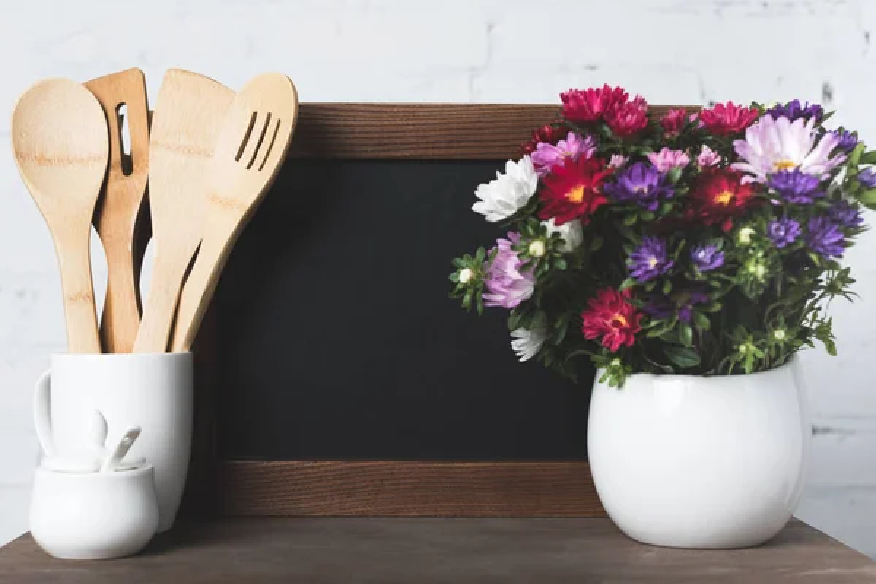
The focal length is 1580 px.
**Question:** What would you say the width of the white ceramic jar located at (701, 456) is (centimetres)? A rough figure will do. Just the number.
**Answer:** 14

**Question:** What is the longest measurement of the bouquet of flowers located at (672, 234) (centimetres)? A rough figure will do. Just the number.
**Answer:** 27

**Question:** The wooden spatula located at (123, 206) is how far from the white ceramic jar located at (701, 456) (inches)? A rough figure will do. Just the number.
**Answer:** 17

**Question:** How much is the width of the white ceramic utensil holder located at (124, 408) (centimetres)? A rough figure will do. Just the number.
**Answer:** 11

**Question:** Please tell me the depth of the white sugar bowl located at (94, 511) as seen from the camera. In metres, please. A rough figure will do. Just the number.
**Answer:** 0.98

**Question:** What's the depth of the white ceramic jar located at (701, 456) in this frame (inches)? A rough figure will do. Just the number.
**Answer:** 39

